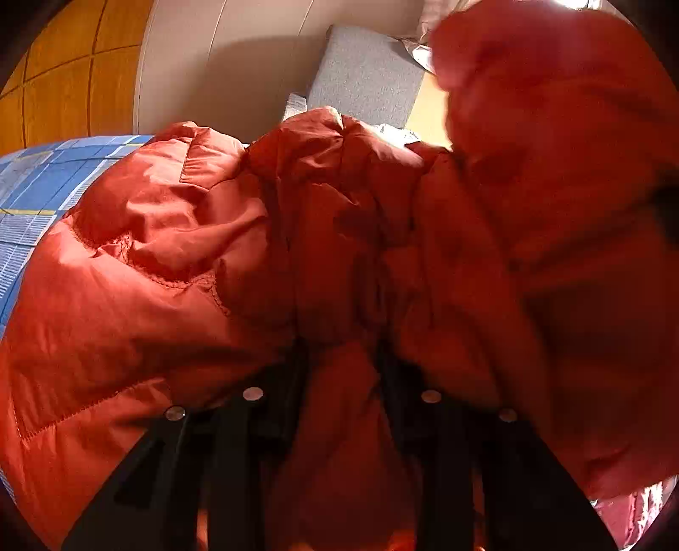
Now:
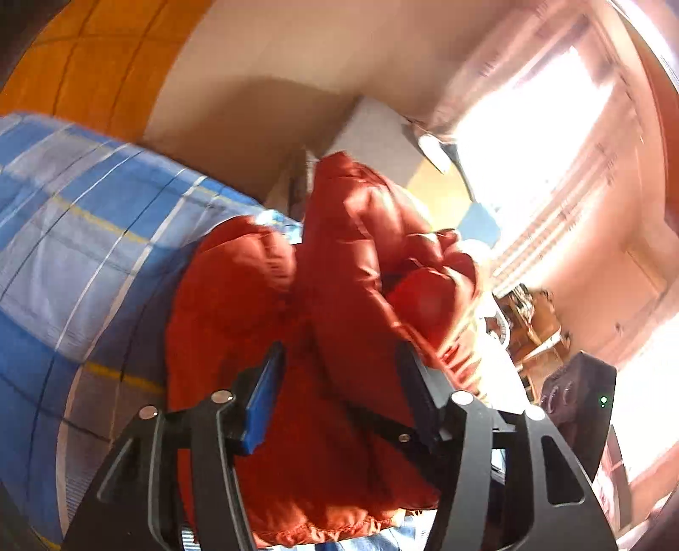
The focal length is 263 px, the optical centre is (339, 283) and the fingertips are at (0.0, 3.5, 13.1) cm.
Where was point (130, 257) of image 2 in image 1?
[37, 231]
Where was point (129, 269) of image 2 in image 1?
[34, 242]
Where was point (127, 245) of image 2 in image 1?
[38, 221]
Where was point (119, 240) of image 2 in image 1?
[33, 220]
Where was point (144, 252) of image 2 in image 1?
[50, 221]
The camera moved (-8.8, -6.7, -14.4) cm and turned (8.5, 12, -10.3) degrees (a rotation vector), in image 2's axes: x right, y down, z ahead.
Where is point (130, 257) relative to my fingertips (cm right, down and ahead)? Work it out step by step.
Same point in image 1: (37, 231)
Lens distortion: too large to triangulate
Estimated depth ≈ 20.5 cm
Right of the camera ≈ -21.5 cm
Down from the camera ≈ -2.7 cm
Offset = (right, down, depth) - fingertips = (-21.5, -2.7, 20.5) - (0.0, 3.5, 13.1) = (-21.5, -6.2, 7.4) cm
Is that point where the fingertips would close? no
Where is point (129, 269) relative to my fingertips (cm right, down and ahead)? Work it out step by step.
Same point in image 1: (34, 242)
Lens distortion: too large to triangulate
Estimated depth ≈ 19.5 cm
Right of the camera ≈ -20.5 cm
Down from the camera ≈ -1.4 cm
Offset = (right, down, depth) - fingertips = (-20.5, -1.4, 19.5) - (0.0, 3.5, 13.1) = (-20.5, -4.9, 6.4) cm
Is that point where the fingertips would close? no
